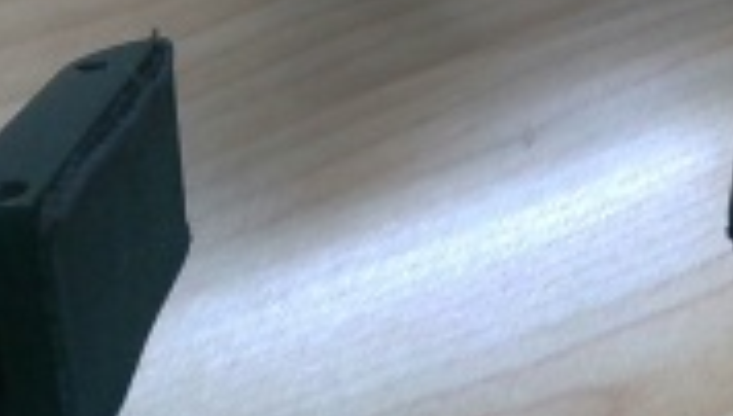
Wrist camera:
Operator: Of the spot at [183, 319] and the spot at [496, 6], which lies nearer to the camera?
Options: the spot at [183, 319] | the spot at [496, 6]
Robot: the spot at [183, 319]
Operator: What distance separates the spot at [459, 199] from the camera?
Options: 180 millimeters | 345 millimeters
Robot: 180 millimeters
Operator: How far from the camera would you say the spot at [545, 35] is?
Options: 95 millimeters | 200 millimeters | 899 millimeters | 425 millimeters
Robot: 200 millimeters
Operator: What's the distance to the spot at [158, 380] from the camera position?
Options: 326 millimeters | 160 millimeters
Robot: 160 millimeters
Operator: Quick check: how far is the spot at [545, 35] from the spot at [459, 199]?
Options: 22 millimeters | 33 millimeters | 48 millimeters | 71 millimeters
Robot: 48 millimeters
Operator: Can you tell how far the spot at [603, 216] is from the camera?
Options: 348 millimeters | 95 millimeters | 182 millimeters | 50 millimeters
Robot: 182 millimeters
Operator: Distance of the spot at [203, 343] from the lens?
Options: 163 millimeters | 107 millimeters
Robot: 163 millimeters
